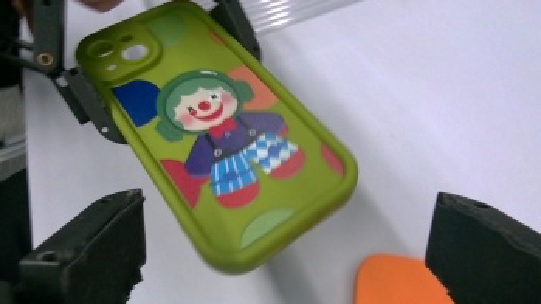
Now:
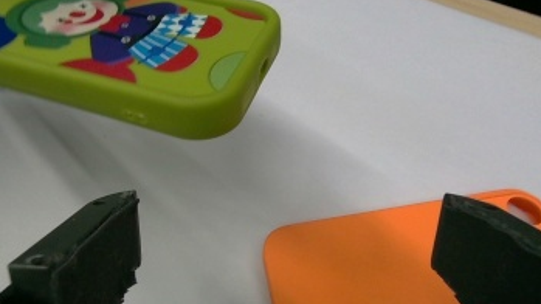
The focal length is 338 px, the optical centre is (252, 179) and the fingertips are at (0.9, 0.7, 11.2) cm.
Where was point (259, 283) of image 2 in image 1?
[346, 290]
